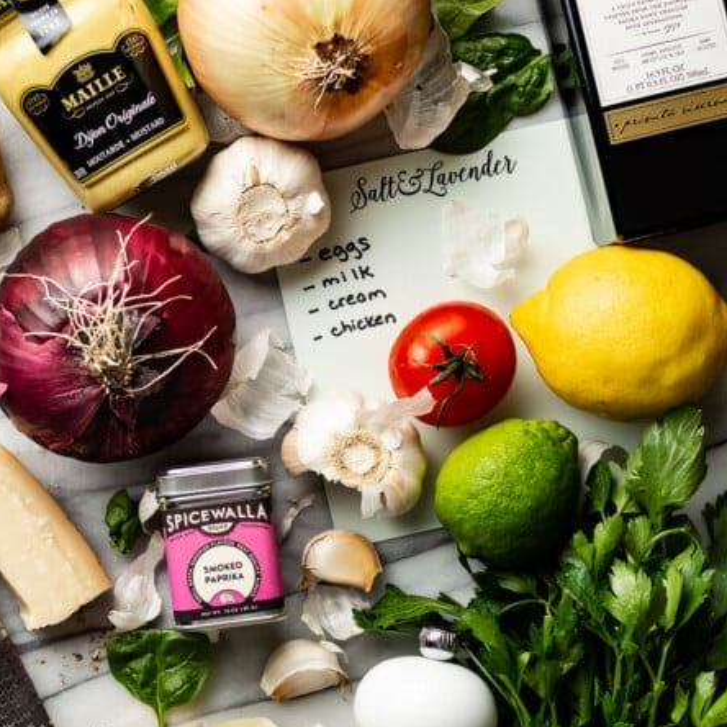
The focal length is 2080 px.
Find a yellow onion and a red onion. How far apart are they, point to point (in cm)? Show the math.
Yellow onion: pixel (303, 10), depth ≈ 77.0 cm
Red onion: pixel (108, 338), depth ≈ 76.0 cm
Offset across the image ≈ 14.1 cm
Depth offset = 77.0 - 76.0 = 1.0 cm
Straight-line distance = √(offset across the image² + depth offset²) = √(14.1² + 1.0²) = 14.1 cm
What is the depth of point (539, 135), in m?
0.85
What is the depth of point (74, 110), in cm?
79.7
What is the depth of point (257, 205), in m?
0.81
